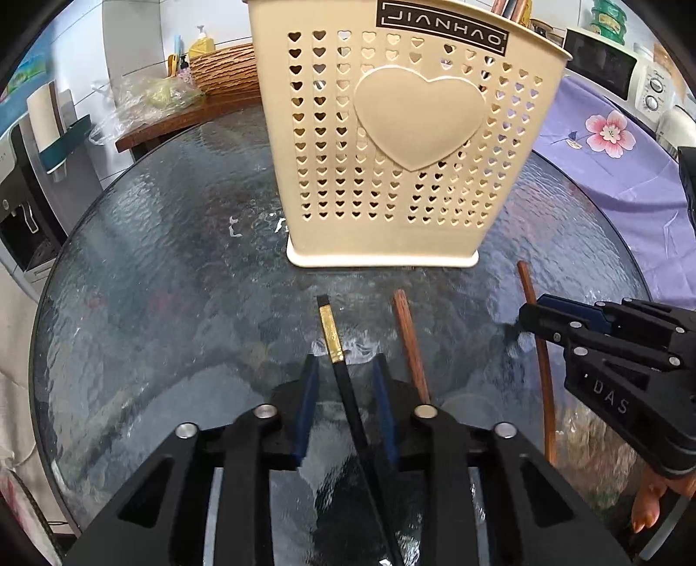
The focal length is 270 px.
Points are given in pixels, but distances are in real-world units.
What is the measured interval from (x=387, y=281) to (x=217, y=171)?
232mm

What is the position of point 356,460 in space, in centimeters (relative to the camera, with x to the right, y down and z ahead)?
(0.4, 7.8, 10.6)

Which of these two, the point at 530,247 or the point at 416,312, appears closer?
the point at 416,312

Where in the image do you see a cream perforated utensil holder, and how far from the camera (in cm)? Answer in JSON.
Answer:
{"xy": [392, 144], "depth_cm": 10.3}

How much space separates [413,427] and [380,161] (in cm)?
10.9

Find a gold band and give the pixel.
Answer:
(333, 335)

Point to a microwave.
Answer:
[609,65]

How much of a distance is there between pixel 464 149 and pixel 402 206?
4.6cm

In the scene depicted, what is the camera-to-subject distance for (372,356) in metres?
0.14

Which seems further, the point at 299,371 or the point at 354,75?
the point at 299,371

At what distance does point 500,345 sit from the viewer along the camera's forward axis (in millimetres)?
142

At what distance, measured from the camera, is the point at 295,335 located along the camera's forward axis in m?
0.14

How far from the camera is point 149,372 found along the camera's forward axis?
0.403 feet

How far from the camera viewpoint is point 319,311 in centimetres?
15.3

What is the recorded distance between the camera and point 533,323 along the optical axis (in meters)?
0.13

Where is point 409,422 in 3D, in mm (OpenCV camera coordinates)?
(20, 41, 76)

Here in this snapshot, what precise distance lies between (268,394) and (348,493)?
6.3 cm

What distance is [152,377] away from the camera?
0.398ft

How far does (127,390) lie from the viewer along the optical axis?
4.49 inches

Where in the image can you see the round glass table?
(152,283)

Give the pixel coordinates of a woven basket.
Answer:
(222, 70)

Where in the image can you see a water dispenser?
(22, 209)

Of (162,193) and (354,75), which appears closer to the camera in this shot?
(354,75)
